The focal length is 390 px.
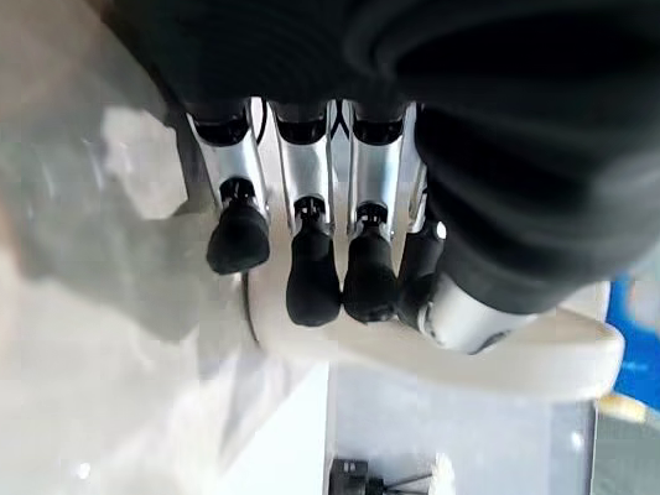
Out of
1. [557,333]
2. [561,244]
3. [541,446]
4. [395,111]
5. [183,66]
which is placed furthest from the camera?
[541,446]

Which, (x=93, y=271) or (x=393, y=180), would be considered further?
(x=393, y=180)

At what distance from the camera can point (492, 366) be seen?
0.507ft

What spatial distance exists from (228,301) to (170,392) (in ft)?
0.16

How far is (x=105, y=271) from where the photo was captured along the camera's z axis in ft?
0.33

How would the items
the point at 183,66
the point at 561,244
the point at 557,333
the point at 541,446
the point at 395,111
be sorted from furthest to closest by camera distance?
the point at 541,446 > the point at 557,333 > the point at 395,111 > the point at 183,66 > the point at 561,244

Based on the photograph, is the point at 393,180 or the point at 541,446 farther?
the point at 541,446

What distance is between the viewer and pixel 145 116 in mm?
111

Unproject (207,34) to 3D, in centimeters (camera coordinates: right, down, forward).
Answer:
(-2.2, -3.8, 7.2)

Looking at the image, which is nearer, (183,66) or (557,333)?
(183,66)

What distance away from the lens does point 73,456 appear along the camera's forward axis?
0.310ft

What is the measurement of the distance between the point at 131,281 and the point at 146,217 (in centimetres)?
1.9

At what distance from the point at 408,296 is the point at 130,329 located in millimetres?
84

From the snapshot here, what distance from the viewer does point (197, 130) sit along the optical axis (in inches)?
4.60

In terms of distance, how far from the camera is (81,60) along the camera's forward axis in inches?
3.45

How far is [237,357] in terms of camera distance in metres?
0.19

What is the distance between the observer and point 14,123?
0.243 feet

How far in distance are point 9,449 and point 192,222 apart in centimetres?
8.2

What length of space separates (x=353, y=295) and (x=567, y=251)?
0.244 ft

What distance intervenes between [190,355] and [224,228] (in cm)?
5.5

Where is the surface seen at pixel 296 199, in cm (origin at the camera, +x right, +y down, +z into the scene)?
(-1.3, -1.8, 15.1)

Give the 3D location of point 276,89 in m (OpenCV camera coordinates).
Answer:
(-0.011, -0.032, 0.080)

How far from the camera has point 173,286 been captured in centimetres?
13.4
